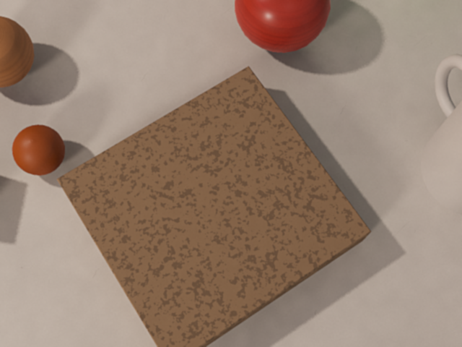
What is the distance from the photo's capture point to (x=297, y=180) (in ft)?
1.57

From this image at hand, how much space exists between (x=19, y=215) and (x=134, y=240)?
0.10 meters

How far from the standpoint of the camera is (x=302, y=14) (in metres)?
0.49

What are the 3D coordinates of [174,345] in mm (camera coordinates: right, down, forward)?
(-39, 118, 439)

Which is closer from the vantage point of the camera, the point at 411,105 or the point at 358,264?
the point at 358,264

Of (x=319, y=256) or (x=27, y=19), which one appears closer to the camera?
(x=319, y=256)

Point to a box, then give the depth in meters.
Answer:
(212,212), 0.469 meters

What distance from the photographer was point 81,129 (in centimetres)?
52.6

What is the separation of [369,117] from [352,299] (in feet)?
0.50

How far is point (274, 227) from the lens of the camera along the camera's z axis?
0.47 meters

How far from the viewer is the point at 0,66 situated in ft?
1.62

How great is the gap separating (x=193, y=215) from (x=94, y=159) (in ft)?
0.28

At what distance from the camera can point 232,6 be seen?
0.56m

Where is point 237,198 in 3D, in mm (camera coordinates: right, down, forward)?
(5, 18, 473)

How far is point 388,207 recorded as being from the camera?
50.7 cm

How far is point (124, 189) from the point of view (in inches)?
18.67

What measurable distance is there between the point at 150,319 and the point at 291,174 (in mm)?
148

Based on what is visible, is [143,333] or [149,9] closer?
[143,333]
